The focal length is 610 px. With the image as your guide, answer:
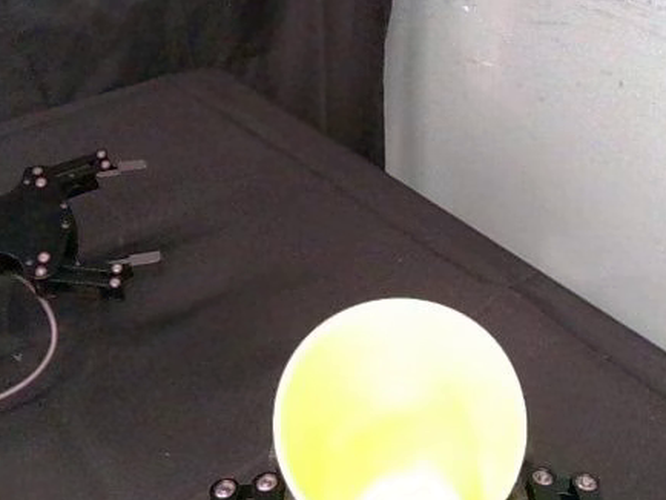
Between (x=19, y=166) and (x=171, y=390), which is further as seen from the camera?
(x=19, y=166)

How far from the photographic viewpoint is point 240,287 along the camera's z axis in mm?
488

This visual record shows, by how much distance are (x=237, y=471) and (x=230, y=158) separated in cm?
37.3

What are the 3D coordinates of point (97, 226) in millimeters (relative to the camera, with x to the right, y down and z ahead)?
(-216, -22, 565)

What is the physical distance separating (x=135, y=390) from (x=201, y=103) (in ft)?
1.46

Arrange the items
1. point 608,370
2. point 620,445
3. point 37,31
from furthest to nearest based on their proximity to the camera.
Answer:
point 37,31 → point 608,370 → point 620,445

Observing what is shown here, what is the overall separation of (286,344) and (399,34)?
2.094 feet

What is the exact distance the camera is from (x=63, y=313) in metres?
0.48

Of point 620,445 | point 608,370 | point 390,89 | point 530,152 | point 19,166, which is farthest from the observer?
point 390,89

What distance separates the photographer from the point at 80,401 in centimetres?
40.9

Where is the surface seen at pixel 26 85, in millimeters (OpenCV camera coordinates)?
(-368, -199, 740)

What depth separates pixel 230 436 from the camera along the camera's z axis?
379mm

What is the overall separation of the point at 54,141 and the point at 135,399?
0.41m

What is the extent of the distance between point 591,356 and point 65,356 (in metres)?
0.37

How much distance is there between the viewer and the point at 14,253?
365 millimetres

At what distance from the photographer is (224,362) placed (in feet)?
1.40

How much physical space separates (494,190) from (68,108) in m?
0.59

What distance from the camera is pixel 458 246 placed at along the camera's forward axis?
0.51 meters

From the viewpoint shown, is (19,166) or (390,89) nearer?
(19,166)

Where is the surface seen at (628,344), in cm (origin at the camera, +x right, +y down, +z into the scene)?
(20.7, 6.6, 41.3)

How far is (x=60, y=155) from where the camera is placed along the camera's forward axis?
2.209 ft

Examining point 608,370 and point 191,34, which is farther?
point 191,34

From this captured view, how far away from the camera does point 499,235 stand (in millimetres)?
909
